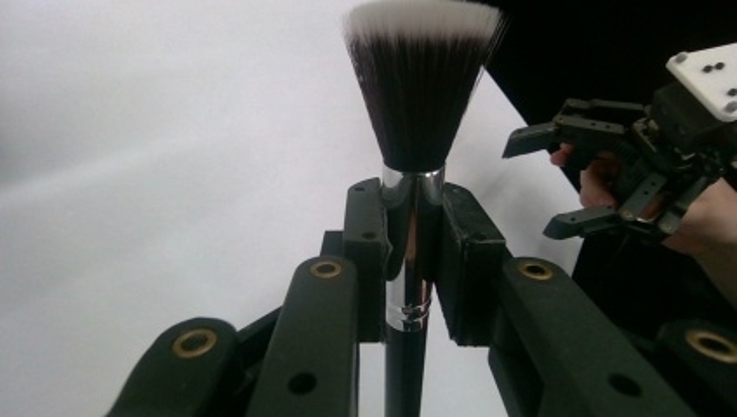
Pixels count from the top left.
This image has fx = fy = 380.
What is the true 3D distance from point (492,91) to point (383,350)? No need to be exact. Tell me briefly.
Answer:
The distance is about 14 in.
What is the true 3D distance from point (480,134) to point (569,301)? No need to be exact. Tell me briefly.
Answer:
The distance is about 14 in.
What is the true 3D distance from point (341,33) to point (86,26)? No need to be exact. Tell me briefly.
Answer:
The distance is about 7 in.
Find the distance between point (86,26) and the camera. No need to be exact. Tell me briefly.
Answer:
Somewhere near 8 in.
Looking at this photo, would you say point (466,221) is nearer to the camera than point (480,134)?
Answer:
Yes.
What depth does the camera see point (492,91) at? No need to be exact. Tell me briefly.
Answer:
About 18 in.
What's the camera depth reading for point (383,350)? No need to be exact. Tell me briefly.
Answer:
It's 9 in away.
